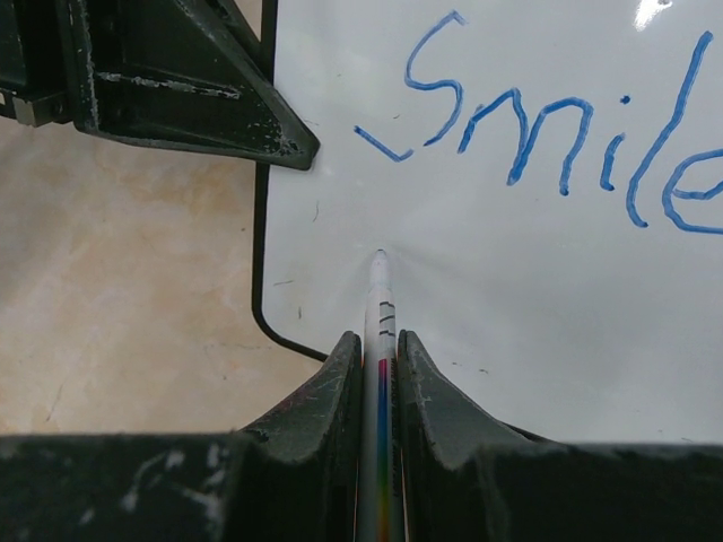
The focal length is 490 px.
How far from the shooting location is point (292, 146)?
7.61 inches

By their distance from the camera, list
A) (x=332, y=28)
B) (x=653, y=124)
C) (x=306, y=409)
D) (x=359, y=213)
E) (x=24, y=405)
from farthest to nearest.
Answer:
(x=24, y=405) → (x=359, y=213) → (x=332, y=28) → (x=653, y=124) → (x=306, y=409)

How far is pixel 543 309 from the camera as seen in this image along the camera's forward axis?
0.20m

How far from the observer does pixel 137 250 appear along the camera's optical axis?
316mm

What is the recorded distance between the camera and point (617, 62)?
0.474ft

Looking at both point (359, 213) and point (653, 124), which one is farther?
point (359, 213)

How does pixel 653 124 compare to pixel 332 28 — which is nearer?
pixel 653 124

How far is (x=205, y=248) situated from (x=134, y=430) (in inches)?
4.39

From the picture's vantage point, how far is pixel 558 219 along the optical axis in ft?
0.57

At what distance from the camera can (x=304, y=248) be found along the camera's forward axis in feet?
0.74

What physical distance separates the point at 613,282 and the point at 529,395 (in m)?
0.07

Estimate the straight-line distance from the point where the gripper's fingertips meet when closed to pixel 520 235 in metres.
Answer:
0.07

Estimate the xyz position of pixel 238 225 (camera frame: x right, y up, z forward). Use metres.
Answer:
(-0.077, 0.029, 0.316)

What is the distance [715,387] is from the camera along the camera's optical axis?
0.604 ft

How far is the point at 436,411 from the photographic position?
82 mm

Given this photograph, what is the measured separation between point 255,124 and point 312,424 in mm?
142

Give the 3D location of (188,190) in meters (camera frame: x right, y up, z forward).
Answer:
(-0.113, 0.053, 0.328)

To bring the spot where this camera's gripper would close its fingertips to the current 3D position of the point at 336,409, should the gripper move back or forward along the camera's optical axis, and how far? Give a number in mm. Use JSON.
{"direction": "back", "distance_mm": 64}

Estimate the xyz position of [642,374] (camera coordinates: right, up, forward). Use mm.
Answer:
(117, -43, 194)

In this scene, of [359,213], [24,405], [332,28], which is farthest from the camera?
[24,405]

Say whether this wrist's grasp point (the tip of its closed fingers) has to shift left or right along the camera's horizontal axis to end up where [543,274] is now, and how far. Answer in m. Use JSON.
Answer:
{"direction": "right", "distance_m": 0.065}

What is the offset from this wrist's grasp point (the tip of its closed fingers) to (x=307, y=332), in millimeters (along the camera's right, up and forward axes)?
(-34, -10, 103)

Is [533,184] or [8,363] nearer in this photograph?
[533,184]

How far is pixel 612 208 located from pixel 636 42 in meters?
0.05

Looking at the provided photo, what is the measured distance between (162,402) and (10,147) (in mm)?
217

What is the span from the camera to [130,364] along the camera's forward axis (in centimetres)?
29.1

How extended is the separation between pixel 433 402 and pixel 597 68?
0.402 feet
